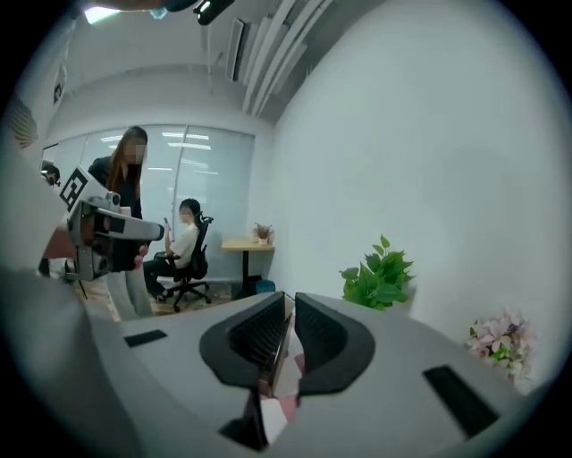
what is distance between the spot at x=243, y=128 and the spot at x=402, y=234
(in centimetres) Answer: 236.6 cm.
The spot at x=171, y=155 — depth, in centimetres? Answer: 142.9 cm.
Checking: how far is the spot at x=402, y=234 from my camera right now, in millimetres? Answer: 385 mm.
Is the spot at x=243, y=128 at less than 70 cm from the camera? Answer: No.
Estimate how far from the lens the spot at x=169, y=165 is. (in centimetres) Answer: 144.4 cm.
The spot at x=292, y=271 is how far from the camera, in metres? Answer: 1.124 m.
